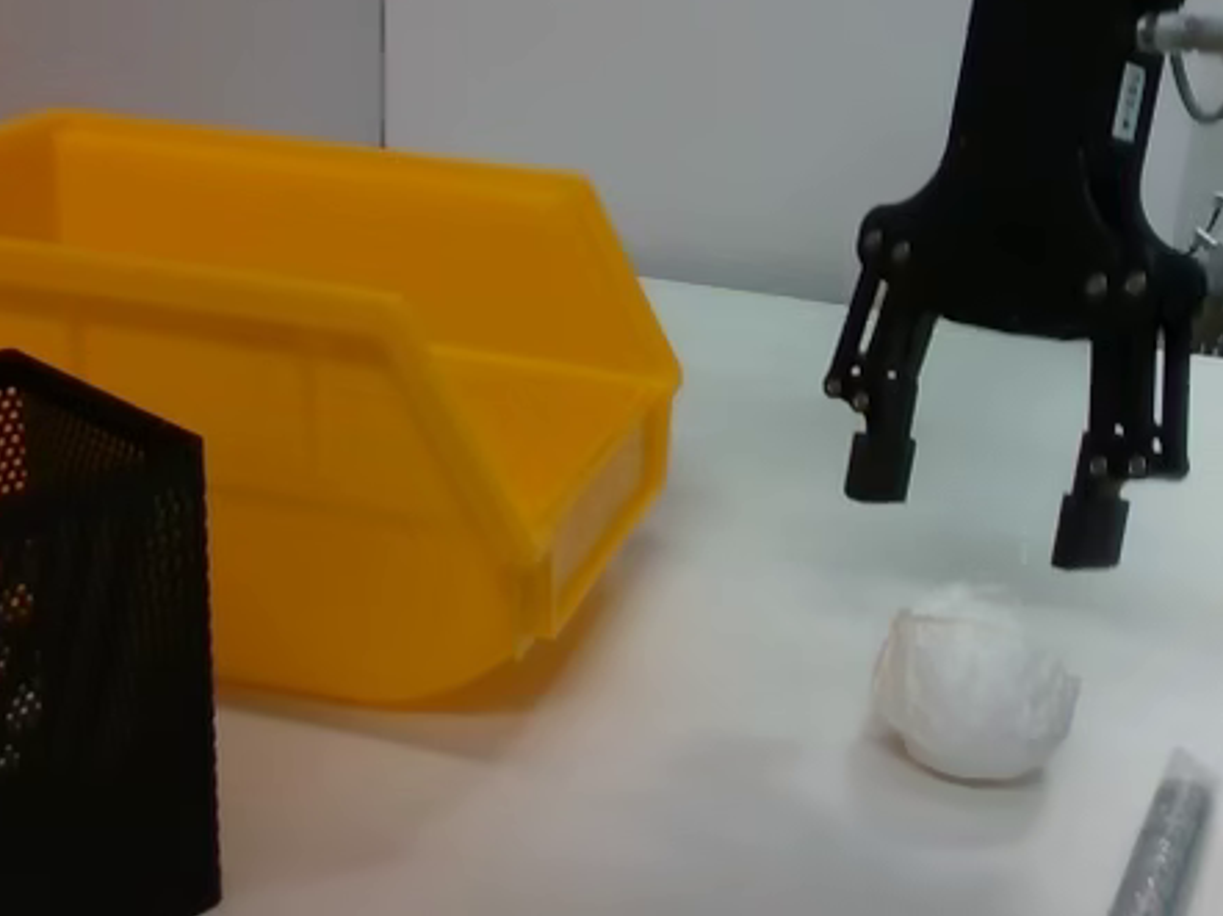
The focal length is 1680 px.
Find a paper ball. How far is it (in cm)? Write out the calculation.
Pixel: (972, 687)
Endpoints: (878, 653), (1073, 718)
Size in pixels = sqrt((1073 - 878)^2 + (718 - 653)^2) = 206 px
Actual size ≈ 5.1 cm
Depth = focal length * actual size / size in pixels = 1680 * 5.1 / 206 = 41.6 cm
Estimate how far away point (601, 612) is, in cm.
50.3
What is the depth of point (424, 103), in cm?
85.0
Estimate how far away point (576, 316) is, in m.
0.520
